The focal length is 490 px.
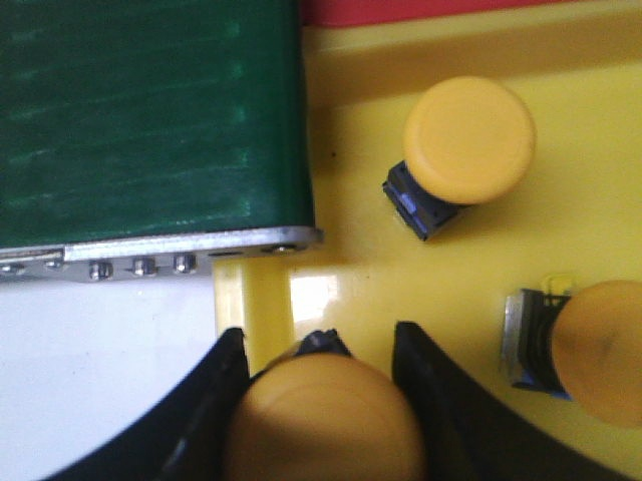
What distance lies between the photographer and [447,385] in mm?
87

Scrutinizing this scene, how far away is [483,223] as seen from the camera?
0.214 m

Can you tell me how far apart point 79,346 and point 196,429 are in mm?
174

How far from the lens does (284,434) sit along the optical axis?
0.088 meters

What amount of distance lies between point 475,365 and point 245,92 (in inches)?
5.52

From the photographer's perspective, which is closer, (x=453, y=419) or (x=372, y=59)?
(x=453, y=419)

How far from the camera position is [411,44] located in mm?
204

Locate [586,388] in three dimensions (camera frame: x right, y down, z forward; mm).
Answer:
(70, 41, 130)

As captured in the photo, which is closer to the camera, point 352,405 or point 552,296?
point 352,405

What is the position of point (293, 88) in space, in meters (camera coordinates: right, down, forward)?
(-0.008, -0.046, 0.162)

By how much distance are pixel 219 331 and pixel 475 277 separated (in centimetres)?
10.9

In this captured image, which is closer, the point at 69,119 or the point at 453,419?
the point at 453,419

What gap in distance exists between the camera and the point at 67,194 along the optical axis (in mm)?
161

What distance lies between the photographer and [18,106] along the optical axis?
0.554 feet

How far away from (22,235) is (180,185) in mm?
54

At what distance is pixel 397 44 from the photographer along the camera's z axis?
20.4 centimetres

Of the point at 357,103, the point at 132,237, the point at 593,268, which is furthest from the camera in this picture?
the point at 357,103

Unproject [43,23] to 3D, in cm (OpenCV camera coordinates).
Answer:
(-9.6, -7.2, 17.4)

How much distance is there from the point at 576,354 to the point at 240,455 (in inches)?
3.69

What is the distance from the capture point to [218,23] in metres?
0.167

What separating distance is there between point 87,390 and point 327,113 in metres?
0.164

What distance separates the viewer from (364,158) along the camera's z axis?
22.5 cm

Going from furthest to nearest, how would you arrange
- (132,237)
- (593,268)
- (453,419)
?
(593,268) → (132,237) → (453,419)
